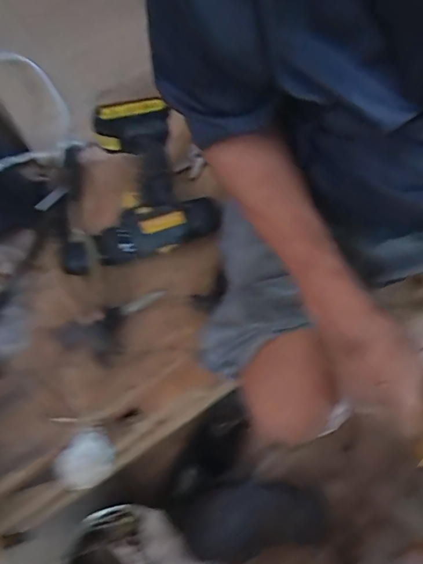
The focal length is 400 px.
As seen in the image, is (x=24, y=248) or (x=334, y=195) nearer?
(x=334, y=195)

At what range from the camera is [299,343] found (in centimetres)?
39.5

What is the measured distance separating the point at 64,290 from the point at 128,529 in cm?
41.2

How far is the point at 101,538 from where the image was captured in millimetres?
636

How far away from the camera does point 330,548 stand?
65.1cm

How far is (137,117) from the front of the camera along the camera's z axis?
21.33 inches

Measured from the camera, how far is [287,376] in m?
0.41

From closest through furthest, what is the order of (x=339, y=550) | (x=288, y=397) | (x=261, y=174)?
1. (x=261, y=174)
2. (x=288, y=397)
3. (x=339, y=550)

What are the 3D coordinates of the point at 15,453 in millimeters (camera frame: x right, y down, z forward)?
(-210, 183, 428)

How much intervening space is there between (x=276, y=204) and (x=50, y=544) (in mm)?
615

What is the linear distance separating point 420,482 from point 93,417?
598mm

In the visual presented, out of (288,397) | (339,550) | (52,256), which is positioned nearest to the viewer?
(288,397)

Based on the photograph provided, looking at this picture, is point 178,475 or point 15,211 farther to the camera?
point 178,475

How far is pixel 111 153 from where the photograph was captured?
600mm

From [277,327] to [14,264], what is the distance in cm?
35.7

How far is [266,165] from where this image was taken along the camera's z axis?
348mm

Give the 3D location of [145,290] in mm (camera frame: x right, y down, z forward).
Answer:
(-88, 11, 531)

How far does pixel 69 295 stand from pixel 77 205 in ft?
0.51

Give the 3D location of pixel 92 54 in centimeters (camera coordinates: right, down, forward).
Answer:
(-14.9, -28.5, 50.1)

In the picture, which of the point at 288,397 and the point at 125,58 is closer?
the point at 288,397

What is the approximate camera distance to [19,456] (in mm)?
430

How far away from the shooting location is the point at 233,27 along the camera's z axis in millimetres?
227

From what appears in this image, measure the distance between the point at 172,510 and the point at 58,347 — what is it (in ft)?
1.10
